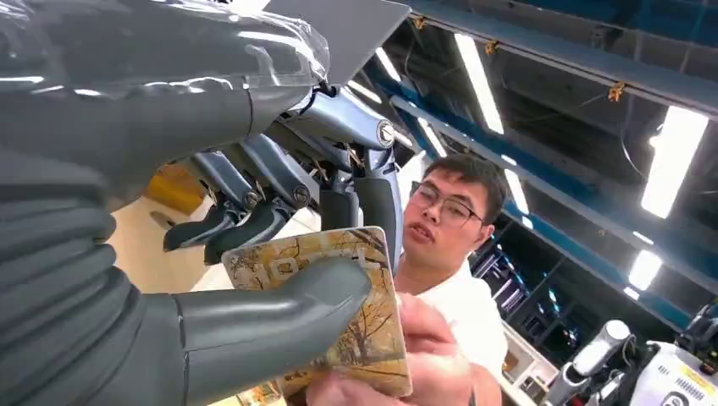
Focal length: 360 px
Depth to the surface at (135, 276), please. About 0.518 m
